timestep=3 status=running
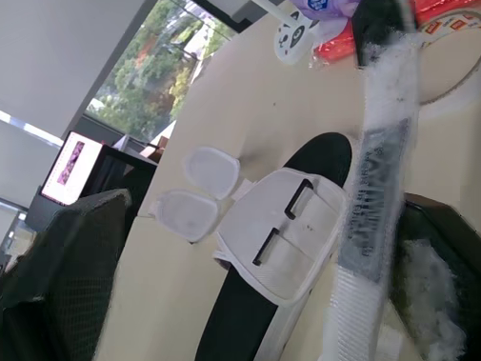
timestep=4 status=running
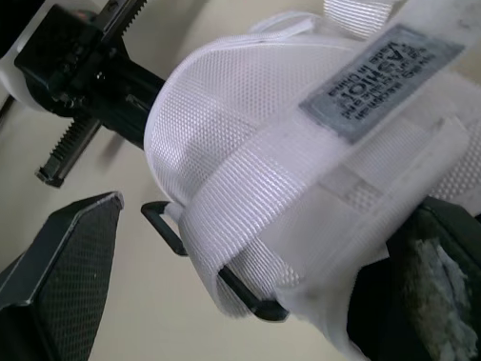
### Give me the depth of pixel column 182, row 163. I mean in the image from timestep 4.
12.9 cm

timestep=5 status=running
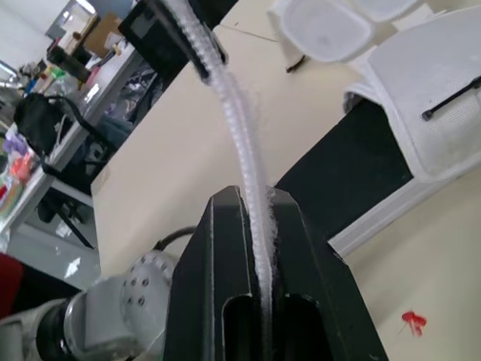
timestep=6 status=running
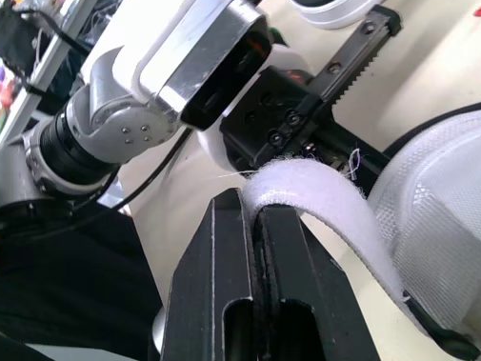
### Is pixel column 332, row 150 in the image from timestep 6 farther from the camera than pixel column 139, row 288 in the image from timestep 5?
no

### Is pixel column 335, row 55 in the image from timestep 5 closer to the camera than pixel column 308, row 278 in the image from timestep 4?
no

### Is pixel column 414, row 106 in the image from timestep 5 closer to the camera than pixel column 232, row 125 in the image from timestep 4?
no

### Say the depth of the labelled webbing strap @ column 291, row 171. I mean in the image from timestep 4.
8.1 cm

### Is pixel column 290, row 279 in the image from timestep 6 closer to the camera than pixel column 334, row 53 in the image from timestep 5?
yes

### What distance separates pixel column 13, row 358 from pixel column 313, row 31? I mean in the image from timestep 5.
35.7 cm

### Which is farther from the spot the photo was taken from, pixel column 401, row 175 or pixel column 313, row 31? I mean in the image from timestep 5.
pixel column 313, row 31

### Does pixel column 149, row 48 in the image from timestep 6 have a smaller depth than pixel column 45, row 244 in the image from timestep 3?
no

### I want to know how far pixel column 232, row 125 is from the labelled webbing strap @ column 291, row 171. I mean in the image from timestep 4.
4.2 cm

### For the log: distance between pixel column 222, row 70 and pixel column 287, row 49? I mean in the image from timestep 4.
2.3 cm

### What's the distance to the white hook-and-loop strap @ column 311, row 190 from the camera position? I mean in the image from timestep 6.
8.8 cm

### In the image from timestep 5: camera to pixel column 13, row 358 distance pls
29.7 cm

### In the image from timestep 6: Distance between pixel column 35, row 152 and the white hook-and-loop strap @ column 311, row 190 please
23.6 cm

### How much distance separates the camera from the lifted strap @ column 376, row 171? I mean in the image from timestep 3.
8.0 cm

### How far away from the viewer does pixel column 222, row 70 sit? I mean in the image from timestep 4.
12.9 cm

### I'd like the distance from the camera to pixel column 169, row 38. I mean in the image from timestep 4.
23.2 cm

